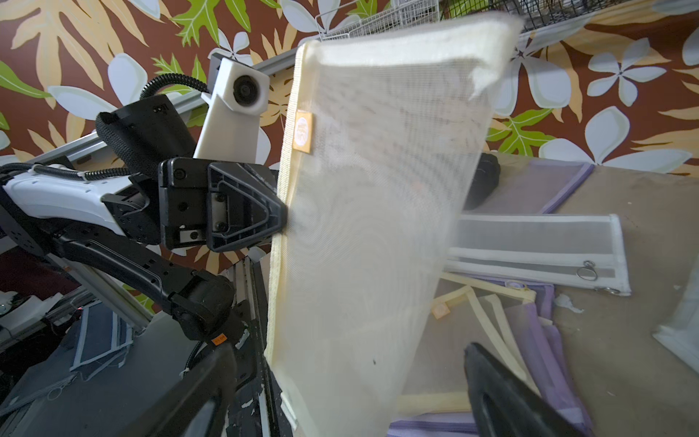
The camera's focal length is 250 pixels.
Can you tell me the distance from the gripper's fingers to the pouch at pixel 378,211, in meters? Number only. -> 0.059
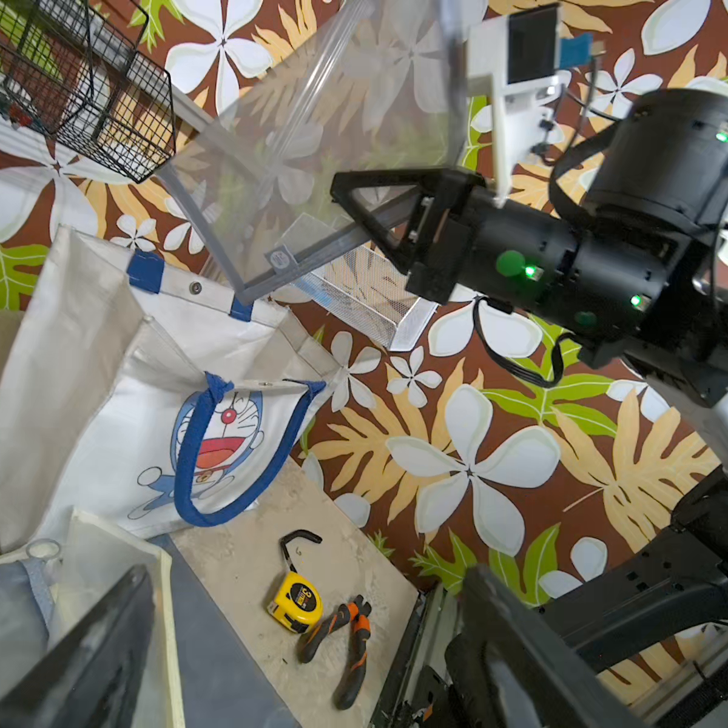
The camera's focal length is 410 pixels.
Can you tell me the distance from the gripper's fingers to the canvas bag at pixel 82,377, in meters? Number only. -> 0.322
